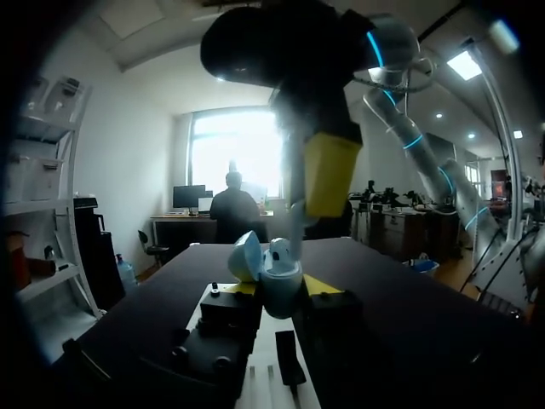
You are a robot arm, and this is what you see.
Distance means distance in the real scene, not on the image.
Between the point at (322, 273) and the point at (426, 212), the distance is 1.86 m.
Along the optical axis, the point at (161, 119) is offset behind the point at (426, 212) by 0.59 m.
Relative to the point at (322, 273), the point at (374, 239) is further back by 1.66 m.
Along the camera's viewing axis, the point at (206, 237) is 2.35 m out.
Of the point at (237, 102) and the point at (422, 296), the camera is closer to the point at (422, 296).
